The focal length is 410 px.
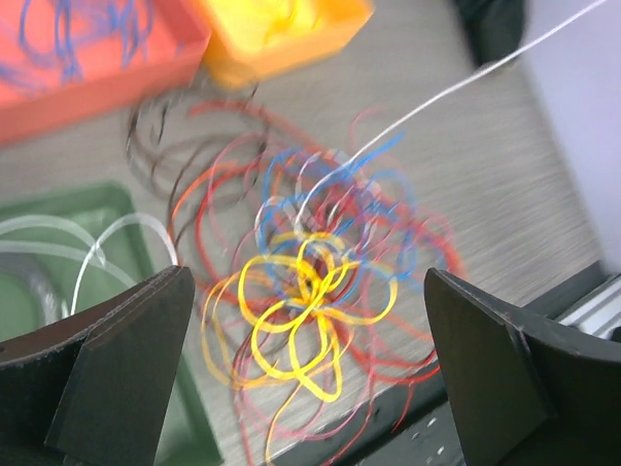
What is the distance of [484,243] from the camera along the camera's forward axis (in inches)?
19.93

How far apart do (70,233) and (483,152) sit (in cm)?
50.1

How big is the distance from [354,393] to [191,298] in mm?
269

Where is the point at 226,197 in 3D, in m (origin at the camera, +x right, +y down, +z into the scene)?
(-0.075, -0.032, 0.363)

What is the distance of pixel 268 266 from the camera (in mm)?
364

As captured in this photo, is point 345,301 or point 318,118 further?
point 318,118

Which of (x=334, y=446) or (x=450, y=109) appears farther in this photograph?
(x=450, y=109)

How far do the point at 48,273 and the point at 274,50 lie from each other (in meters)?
0.255

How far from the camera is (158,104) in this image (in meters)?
0.353

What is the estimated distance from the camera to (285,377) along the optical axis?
345 mm

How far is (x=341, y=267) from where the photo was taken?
38.7cm

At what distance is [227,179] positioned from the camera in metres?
0.367

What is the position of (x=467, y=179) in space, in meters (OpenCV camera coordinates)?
(0.204, -0.069, 0.521)

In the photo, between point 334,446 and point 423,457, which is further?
point 423,457

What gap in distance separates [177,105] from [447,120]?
1.144ft

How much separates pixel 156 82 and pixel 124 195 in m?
0.113

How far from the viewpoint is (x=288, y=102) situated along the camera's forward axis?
1.381 feet

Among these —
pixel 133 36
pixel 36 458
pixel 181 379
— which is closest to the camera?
pixel 36 458

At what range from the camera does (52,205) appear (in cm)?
27.0

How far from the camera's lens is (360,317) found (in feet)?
1.296

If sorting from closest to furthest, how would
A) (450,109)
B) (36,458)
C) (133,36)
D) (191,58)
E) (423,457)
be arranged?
(36,458), (191,58), (133,36), (423,457), (450,109)

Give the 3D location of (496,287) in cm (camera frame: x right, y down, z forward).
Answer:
(23.2, 6.7, 49.7)

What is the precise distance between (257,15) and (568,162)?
0.545 metres
